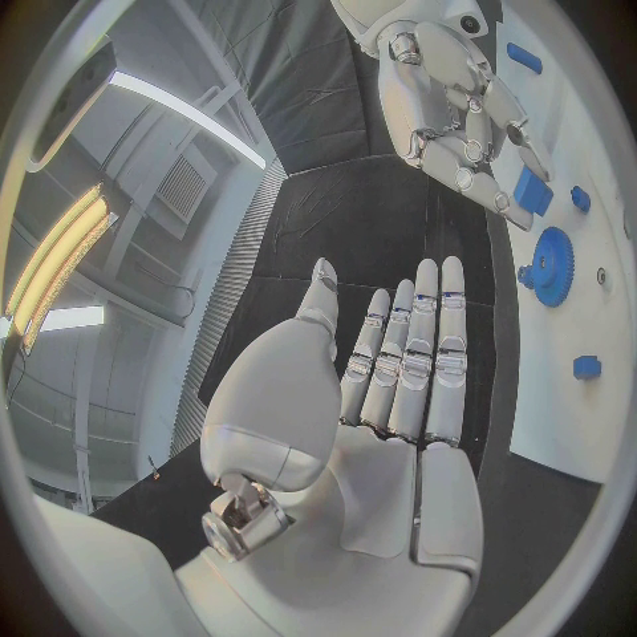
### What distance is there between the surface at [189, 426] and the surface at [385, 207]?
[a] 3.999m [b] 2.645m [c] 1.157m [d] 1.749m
[d]

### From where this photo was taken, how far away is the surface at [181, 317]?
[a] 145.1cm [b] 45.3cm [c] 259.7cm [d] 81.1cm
[a]

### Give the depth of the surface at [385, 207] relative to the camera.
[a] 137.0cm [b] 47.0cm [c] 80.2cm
[c]

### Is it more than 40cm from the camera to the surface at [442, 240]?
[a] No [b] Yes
[b]

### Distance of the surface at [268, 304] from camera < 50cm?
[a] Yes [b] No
[b]

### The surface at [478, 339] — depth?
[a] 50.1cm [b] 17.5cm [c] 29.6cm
[a]

